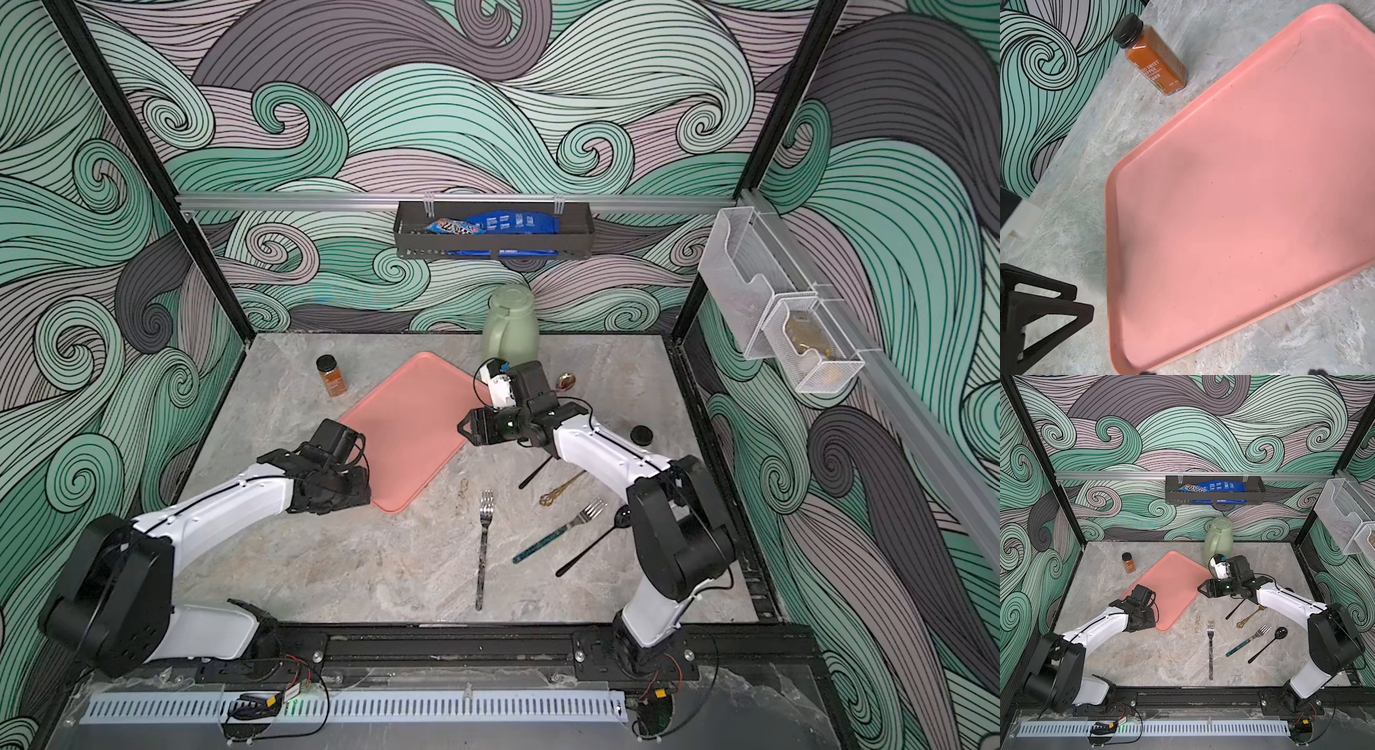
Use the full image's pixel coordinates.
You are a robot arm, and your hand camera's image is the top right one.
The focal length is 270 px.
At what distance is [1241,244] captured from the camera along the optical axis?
25.9 cm

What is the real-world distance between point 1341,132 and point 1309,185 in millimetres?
55

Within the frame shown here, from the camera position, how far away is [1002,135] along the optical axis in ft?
1.968

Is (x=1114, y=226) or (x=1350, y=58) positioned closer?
(x=1350, y=58)

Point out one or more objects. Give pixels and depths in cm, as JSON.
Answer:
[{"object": "spice bottle", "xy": [1154, 57], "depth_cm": 38.0}]

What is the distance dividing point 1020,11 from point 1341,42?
0.590m

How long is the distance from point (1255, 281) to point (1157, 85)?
1.005 feet

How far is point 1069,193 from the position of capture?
50.2 cm

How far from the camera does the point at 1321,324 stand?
0.634ft

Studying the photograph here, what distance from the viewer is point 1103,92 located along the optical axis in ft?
1.799

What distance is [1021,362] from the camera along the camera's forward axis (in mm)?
249

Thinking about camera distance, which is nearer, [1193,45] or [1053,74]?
[1193,45]

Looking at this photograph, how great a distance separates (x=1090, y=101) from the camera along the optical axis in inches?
22.24

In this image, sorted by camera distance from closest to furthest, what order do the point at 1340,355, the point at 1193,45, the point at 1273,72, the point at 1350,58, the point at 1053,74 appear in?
the point at 1340,355, the point at 1350,58, the point at 1273,72, the point at 1193,45, the point at 1053,74

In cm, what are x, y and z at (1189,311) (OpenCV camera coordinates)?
(0.4, 11.8, 27.5)

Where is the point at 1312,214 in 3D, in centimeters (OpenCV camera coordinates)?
(11.2, 2.3, 22.3)

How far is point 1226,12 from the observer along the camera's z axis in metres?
0.409

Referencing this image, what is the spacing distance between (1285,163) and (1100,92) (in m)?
0.429
